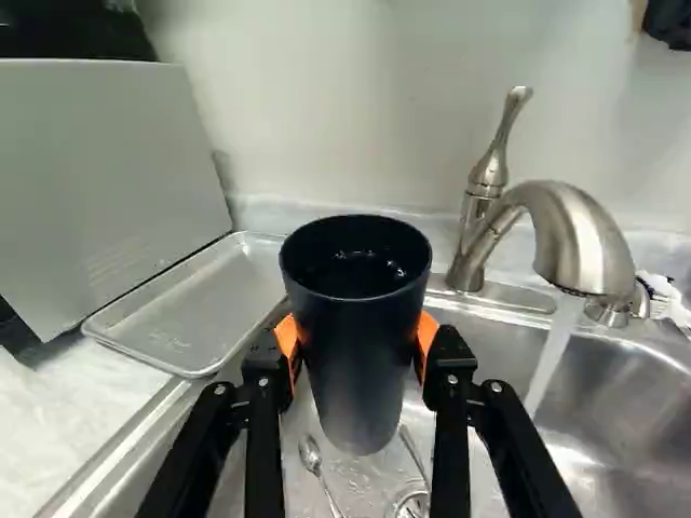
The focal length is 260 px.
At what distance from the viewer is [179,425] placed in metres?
0.257

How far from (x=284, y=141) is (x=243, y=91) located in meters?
0.112

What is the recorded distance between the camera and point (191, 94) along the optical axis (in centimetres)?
42.9

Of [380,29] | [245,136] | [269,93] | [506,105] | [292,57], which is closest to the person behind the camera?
[506,105]

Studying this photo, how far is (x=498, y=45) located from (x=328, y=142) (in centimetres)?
28.3

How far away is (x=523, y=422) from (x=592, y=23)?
0.461 m

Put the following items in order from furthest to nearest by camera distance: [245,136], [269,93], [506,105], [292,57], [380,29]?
[245,136] > [269,93] > [292,57] > [380,29] > [506,105]

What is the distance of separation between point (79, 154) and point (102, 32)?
0.577ft

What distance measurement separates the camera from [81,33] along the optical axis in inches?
11.88

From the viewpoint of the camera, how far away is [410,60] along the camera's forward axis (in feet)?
1.216

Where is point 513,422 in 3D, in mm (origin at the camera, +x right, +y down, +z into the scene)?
(64, 62, 102)

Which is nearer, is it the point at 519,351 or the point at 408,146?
the point at 519,351

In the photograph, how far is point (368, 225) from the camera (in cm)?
15.4

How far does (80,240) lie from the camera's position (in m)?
0.322

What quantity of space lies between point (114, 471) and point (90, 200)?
0.319 meters

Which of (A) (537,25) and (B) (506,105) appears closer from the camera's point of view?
(B) (506,105)

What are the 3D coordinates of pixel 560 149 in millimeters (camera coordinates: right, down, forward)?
(299, -173, 366)

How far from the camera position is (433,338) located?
141mm

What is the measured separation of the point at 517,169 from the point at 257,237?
1.661 ft

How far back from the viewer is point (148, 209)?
406 millimetres

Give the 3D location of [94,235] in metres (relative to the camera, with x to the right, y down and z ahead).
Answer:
(-0.348, -0.044, 0.337)

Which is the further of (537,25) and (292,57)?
(292,57)

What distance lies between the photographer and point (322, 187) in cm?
52.1
